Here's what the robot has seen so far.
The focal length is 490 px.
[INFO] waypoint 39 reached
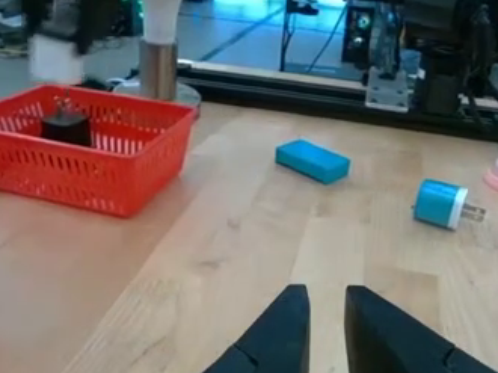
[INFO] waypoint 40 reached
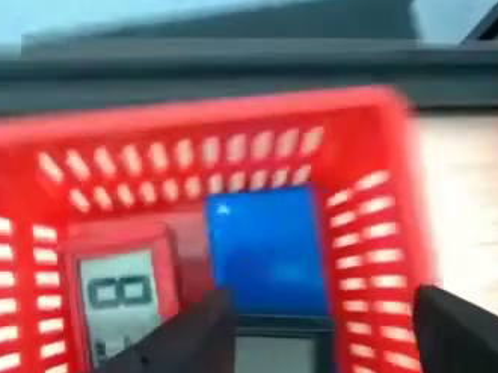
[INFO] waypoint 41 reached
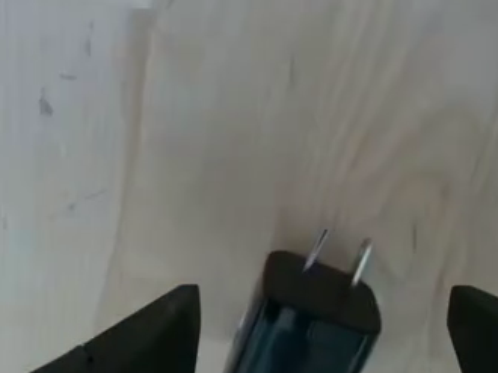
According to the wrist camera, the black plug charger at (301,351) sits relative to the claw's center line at 0.014 m down.
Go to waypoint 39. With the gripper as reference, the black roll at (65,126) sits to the left.
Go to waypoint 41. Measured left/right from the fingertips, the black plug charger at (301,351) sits 0.005 m to the left.
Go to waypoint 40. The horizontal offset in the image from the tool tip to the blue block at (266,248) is 0.014 m to the left.
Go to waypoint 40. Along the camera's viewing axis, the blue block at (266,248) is 0.146 m out.
